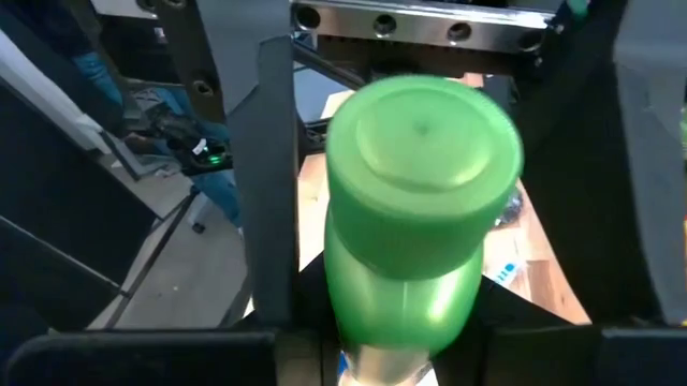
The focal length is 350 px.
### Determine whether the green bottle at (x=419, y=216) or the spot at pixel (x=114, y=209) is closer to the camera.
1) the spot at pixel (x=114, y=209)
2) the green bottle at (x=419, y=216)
2

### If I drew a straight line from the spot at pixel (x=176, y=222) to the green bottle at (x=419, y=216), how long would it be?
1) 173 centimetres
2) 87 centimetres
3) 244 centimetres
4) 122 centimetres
3

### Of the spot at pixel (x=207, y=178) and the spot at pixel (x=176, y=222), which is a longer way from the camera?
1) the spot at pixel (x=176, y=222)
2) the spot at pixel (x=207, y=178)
1

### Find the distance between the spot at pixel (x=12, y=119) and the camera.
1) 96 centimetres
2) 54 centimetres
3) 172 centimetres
3

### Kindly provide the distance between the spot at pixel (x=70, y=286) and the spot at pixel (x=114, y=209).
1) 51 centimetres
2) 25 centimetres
1

